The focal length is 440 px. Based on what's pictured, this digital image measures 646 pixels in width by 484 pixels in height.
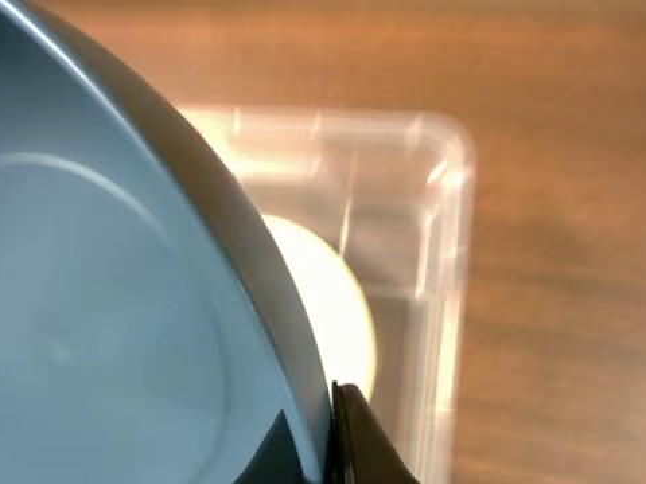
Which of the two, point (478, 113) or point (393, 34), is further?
point (393, 34)

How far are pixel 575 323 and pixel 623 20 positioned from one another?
264mm

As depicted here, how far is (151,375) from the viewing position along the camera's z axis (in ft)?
0.38

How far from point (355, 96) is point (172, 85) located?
0.19 metres

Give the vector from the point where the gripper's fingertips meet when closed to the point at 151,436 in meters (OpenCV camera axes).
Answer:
(-0.050, 0.019, 0.027)

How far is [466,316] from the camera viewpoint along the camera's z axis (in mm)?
349

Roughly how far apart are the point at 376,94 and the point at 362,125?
0.03m

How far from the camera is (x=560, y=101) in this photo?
36.4 cm

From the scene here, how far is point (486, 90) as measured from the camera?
378mm

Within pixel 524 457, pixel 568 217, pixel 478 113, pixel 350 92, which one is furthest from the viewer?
pixel 350 92

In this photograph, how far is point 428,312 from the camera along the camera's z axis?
356 millimetres

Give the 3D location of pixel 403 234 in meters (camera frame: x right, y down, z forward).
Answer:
(0.069, -0.006, 0.371)

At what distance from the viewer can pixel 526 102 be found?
0.37m

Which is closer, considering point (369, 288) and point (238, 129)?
point (369, 288)

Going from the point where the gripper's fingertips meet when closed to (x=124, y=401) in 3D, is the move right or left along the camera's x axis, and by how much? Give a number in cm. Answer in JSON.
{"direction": "left", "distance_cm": 5.6}

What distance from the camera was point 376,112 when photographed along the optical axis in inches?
15.57

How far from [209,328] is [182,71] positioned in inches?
16.06

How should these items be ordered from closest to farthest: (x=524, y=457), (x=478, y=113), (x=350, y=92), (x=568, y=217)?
1. (x=524, y=457)
2. (x=568, y=217)
3. (x=478, y=113)
4. (x=350, y=92)

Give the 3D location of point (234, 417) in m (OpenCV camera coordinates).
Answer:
(-0.022, 0.045, 0.112)

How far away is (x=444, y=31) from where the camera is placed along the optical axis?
15.58 inches

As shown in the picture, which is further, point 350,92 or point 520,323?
point 350,92

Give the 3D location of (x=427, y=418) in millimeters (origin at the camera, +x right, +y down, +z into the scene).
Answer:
(83, 140, 342)

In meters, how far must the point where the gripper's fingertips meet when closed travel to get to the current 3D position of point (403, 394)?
0.28

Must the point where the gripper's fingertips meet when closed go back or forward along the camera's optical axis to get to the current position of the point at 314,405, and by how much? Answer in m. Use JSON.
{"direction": "back", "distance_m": 0.024}

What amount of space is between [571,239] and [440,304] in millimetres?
116

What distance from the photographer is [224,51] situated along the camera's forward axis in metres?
0.44

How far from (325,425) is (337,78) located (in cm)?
38.3
